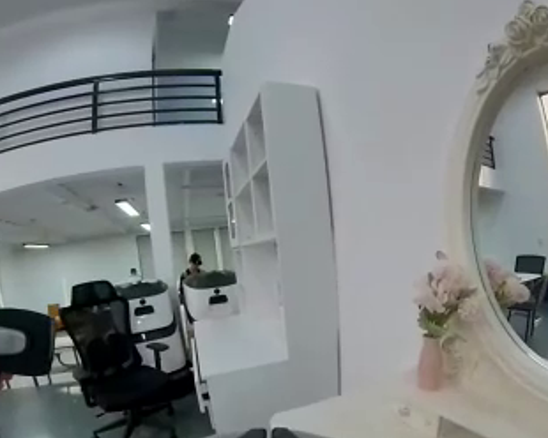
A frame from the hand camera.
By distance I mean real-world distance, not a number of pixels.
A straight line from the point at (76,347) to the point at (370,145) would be 2.02 meters long.
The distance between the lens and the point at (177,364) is 1.96 meters.
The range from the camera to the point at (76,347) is 1.42 meters.
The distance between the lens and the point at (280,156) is 1.09 meters.
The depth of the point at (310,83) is 1.26 meters.
